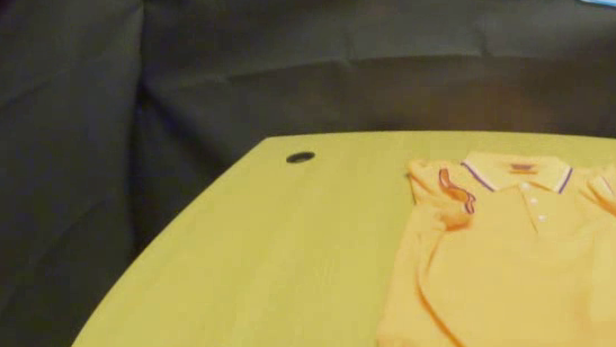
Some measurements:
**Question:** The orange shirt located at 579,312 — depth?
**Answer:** 22.1 cm.

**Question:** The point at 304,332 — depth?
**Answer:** 30.1 cm.

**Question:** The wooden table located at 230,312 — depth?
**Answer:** 34.9 cm.

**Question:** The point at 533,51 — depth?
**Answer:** 66.1 cm.

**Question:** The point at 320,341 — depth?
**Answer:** 28.6 cm.

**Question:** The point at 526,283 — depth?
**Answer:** 28.0 cm.

